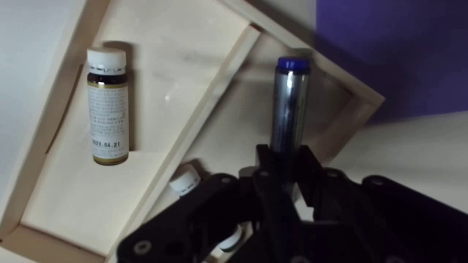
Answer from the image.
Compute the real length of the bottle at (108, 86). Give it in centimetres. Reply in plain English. close to 7.9 cm
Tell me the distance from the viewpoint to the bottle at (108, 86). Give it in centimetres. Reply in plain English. Around 16.5 cm.
